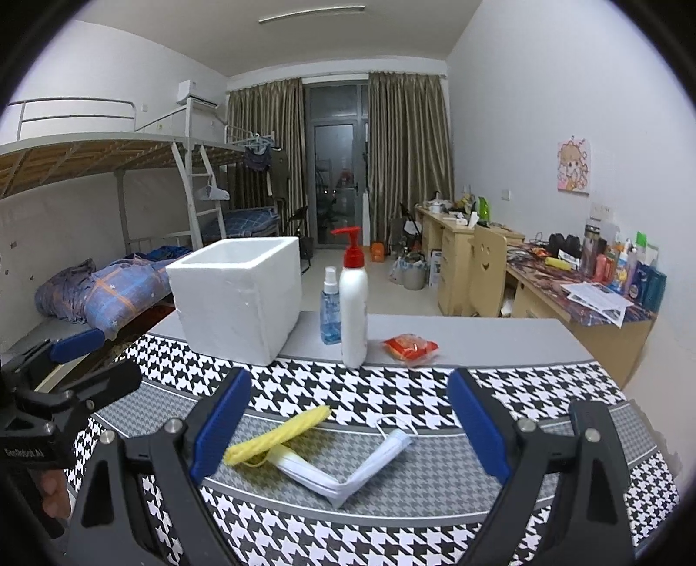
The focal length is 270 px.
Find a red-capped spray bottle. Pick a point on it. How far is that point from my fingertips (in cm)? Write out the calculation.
Where the fingertips would meet: pixel (351, 370), depth ≈ 12.9 cm
Red-capped spray bottle: pixel (353, 276), depth ≈ 33.9 cm
Ahead = object depth - fingertip depth = 33.9 - 12.9 = 21.0 cm
Right of the fingertips ≈ 0.5 cm
Down from the fingertips ≈ -6.3 cm
Total distance = sqrt(ahead^2 + right^2 + down^2) = sqrt(21.0^2 + 0.5^2 + (-6.3)^2) = 21.9 cm
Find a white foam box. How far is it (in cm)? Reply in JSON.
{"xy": [238, 291], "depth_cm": 33.1}
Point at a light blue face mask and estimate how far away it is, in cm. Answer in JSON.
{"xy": [397, 441], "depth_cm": 21.8}
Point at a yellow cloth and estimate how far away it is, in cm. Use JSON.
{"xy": [300, 423], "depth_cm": 23.0}
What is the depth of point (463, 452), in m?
0.234
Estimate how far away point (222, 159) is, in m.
2.694
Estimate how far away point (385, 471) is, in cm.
22.4
